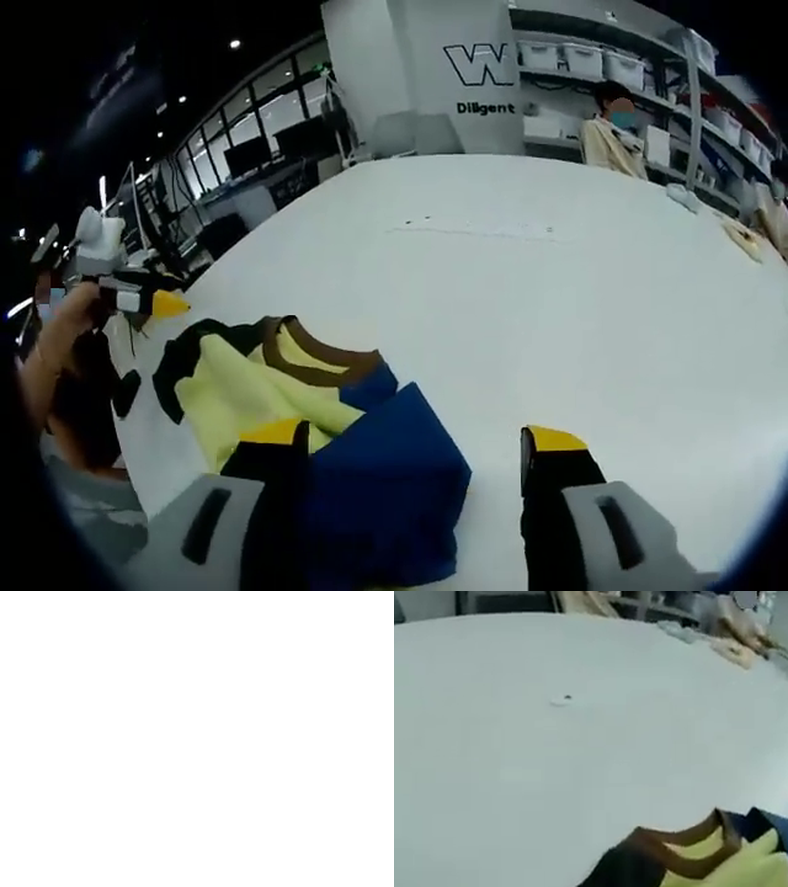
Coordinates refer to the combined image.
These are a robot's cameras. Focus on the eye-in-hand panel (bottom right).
Work out which of the surface at (616, 685) and the white table at (515, 742) is closer to the camera.
a. the surface at (616, 685) b. the white table at (515, 742)
b. the white table at (515, 742)

Please determine whether the surface at (496, 769) is closer to the camera than the surface at (657, 858).
a. Yes b. No
b. No

What's the z-distance of the surface at (730, 674) from the camera?
a. 86.2 centimeters b. 166.5 centimeters
a. 86.2 centimeters

How far off is the surface at (595, 841) from whoever took this picture?
a. 23.8 centimeters b. 108.2 centimeters c. 11.2 centimeters d. 50.8 centimeters
a. 23.8 centimeters

How far is the surface at (407, 733) from me, looking through this camera?
a. 29.3 centimeters b. 60.0 centimeters c. 14.3 centimeters d. 123.0 centimeters
a. 29.3 centimeters

